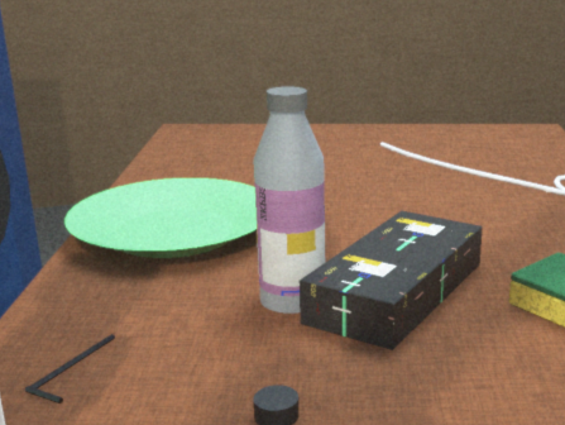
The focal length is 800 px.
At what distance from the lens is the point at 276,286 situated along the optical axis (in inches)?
24.92

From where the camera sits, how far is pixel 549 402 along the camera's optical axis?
506 mm

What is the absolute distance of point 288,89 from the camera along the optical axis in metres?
0.61

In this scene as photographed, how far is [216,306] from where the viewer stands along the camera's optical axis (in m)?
0.65

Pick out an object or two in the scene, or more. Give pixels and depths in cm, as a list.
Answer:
- bottle (288,200): 60.4 cm
- box (389,278): 60.1 cm

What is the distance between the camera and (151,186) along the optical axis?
87.7 cm

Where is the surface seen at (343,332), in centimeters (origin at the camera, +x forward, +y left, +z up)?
(59.7, -4.6, -9.0)

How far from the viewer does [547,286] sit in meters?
0.60

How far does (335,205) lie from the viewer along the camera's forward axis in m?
0.87

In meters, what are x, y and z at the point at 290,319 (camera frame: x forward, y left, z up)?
(0.628, -0.006, -0.084)

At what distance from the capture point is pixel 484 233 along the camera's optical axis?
0.78 metres
